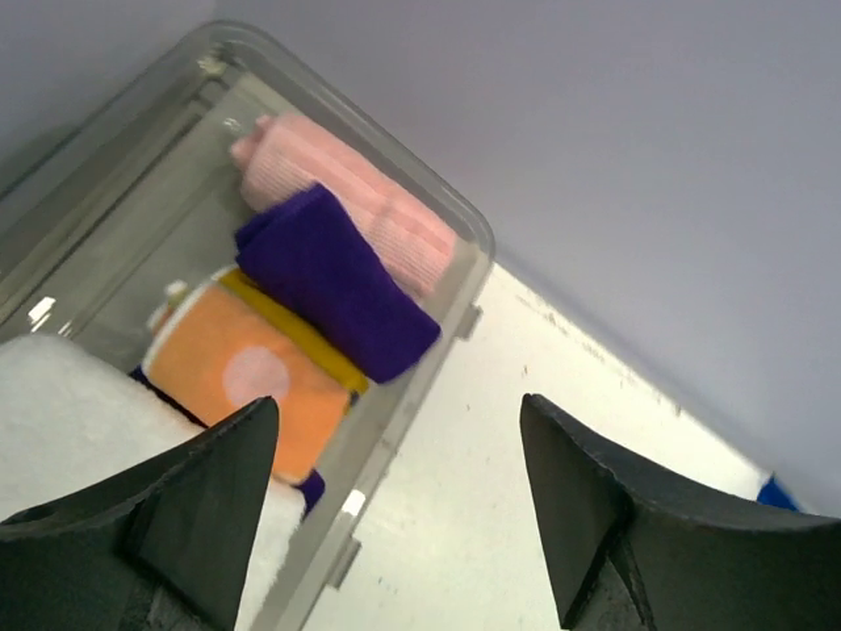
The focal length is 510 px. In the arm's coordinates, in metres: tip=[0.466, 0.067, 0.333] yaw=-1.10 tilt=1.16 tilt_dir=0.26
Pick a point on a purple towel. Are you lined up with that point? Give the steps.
Purple towel: at (305, 253)
Going straight down, the gripper lands at: (248, 440)
Error right in the image ≈ 0.015 m
Error up in the image ≈ 0.128 m
Image right, in the arm's axes = (cos(yaw), sin(yaw)) = (cos(-1.10), sin(-1.10)) = (0.454, -0.891)
Image up, in the arm's axes = (-sin(yaw), cos(yaw)) = (0.891, 0.454)
Move = error right · image right + error up · image up = 0.015 · (0.454, -0.891) + 0.128 · (0.891, 0.454) = (0.121, 0.045) m
Target = tip + move = (0.466, 0.067) + (0.121, 0.045) = (0.587, 0.112) m
Distance to move = √(0.121² + 0.045²) = 0.129 m
Lined up (within 0.02 m)? 0.129 ≥ 0.02, so no
